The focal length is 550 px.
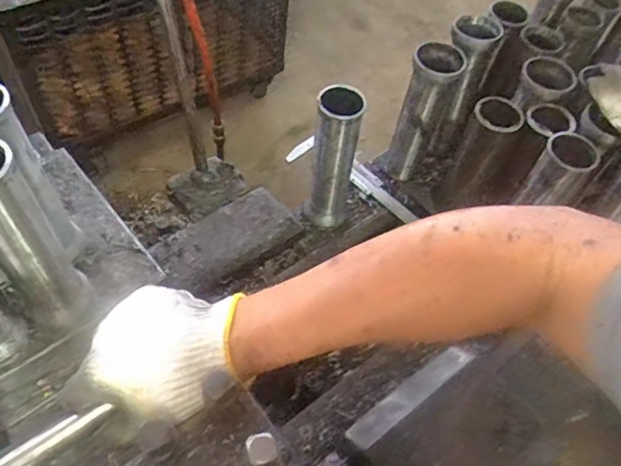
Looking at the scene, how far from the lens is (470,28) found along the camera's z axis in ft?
2.163

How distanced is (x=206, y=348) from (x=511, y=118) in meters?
0.410

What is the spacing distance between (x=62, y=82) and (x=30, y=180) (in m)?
1.307

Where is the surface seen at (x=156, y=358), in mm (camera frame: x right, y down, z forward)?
(-98, 80, 347)

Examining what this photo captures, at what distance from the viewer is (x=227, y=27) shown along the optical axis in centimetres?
171.0

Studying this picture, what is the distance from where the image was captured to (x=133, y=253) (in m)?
0.548

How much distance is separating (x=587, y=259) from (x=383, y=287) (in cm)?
11.5

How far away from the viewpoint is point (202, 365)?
13.59 inches

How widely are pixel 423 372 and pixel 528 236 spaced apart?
0.658ft

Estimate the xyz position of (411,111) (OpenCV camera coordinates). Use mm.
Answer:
(119, -143, 645)

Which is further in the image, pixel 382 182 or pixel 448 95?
pixel 382 182

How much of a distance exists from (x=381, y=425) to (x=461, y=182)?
1.087 ft

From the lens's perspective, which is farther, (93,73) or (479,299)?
(93,73)

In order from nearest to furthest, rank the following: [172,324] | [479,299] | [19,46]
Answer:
[479,299] < [172,324] < [19,46]

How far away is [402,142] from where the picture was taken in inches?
26.99

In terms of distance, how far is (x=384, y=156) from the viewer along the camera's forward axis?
72.8 centimetres

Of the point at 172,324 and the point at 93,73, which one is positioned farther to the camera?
the point at 93,73

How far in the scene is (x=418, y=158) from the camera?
721mm

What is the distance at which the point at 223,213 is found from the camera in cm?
65.4

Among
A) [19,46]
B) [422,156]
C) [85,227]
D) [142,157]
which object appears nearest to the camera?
[85,227]

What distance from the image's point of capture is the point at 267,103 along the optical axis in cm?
199.9

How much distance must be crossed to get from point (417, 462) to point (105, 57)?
1482 mm

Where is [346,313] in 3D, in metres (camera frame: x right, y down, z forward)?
(0.022, 0.051, 0.343)
